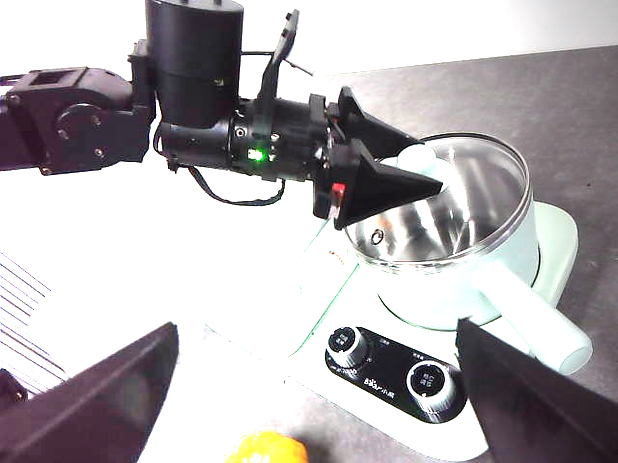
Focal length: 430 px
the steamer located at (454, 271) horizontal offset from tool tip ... 99 millimeters to the right
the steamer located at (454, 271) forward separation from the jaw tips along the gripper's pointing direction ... 178 millimeters
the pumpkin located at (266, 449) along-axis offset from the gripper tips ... 177 millimeters
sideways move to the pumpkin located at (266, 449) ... 44 millimeters to the left
